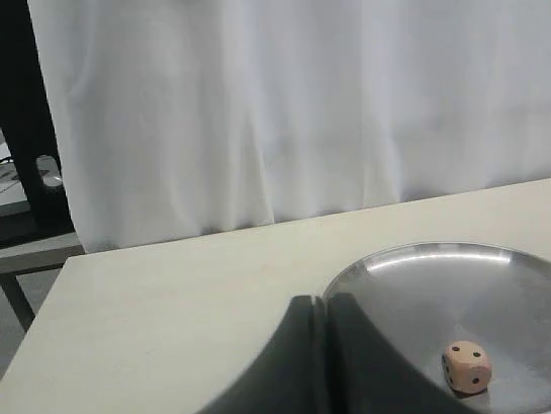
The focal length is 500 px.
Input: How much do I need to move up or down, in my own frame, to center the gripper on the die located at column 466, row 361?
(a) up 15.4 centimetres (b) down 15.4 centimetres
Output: (b)
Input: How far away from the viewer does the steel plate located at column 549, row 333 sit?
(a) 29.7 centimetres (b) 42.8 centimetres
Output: (b)
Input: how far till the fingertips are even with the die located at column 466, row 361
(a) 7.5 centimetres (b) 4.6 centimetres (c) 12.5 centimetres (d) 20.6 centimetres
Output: (d)
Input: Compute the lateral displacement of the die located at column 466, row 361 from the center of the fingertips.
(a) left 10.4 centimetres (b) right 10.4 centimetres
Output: (b)
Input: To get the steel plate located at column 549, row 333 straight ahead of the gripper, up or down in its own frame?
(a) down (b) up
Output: (a)
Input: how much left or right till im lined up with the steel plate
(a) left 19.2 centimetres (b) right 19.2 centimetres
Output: (b)
